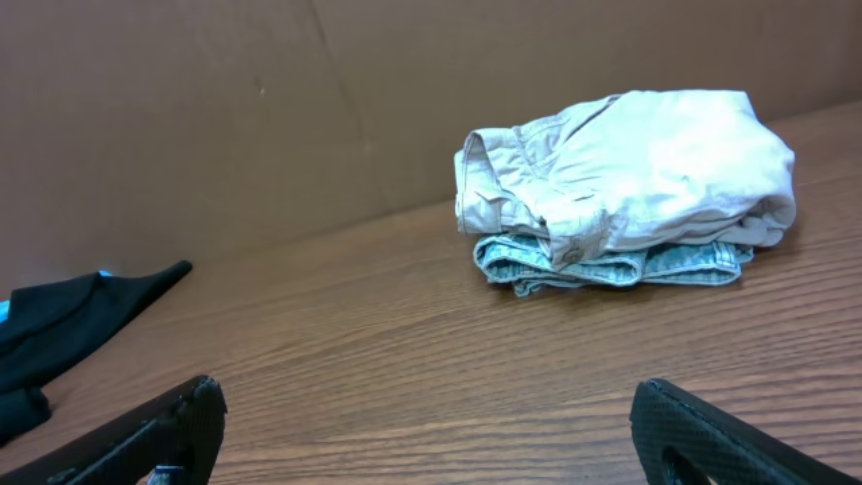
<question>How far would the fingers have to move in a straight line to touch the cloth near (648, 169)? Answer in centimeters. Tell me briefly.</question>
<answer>Looks like 35.9 cm.</answer>
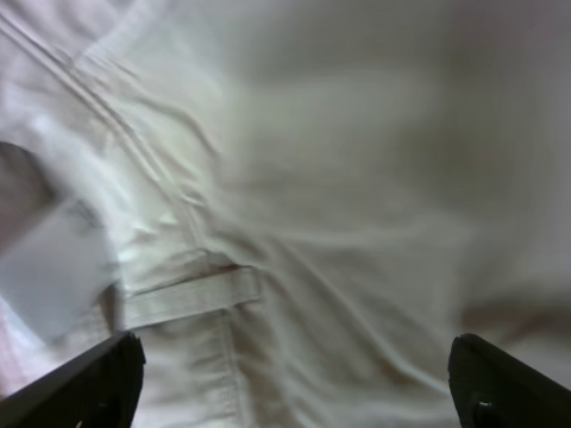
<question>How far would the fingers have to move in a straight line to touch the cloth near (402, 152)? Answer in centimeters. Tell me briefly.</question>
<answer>Looks like 9.4 cm.</answer>
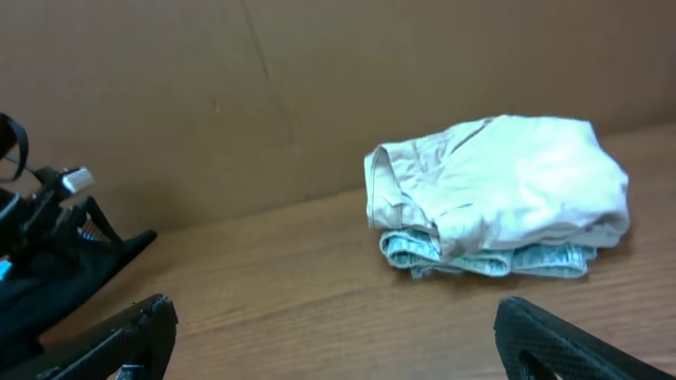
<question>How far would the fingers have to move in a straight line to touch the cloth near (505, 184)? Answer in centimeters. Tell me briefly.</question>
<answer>Looks like 35.3 cm.</answer>
